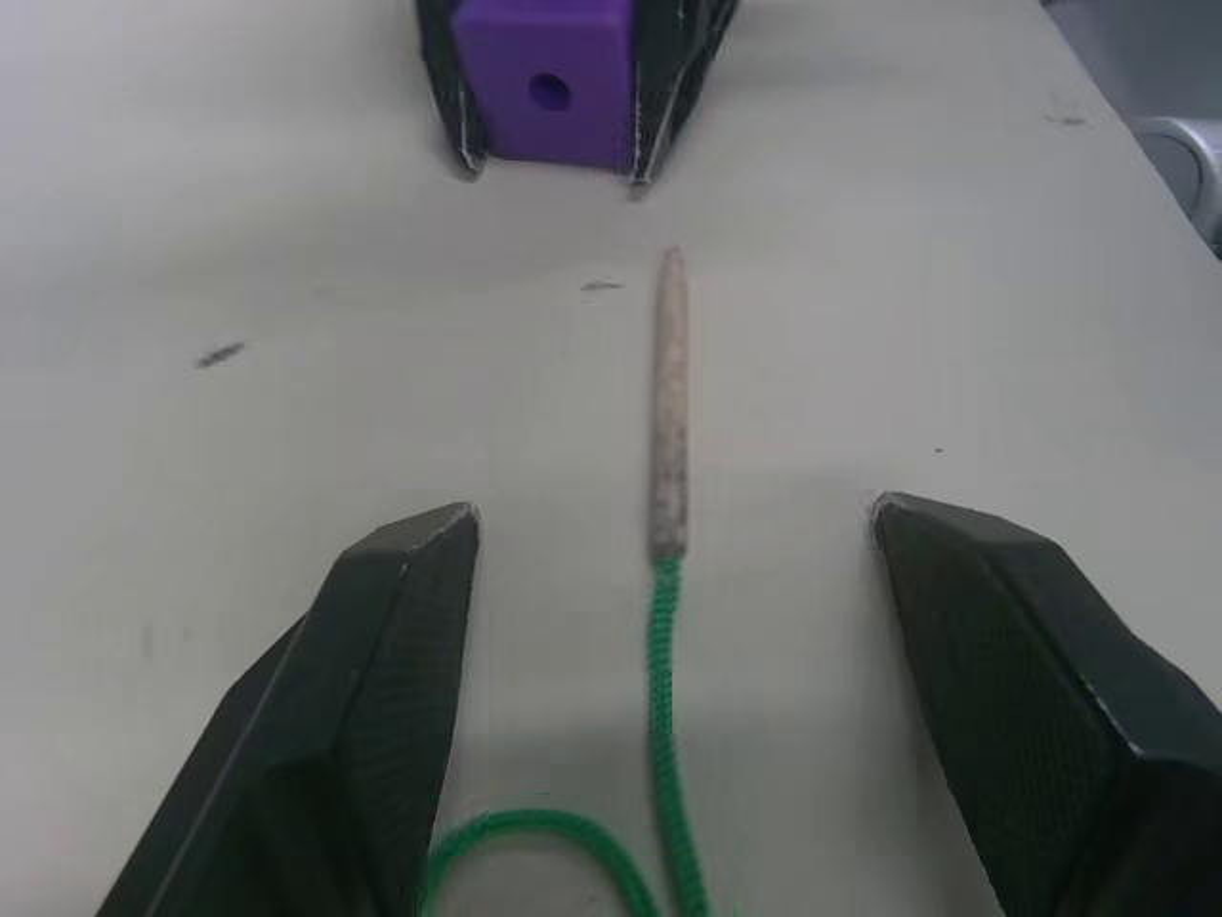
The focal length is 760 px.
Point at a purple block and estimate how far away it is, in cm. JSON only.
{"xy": [545, 62], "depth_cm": 12.0}
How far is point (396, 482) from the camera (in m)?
0.102
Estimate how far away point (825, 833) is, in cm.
7.9
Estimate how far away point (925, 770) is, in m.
0.081
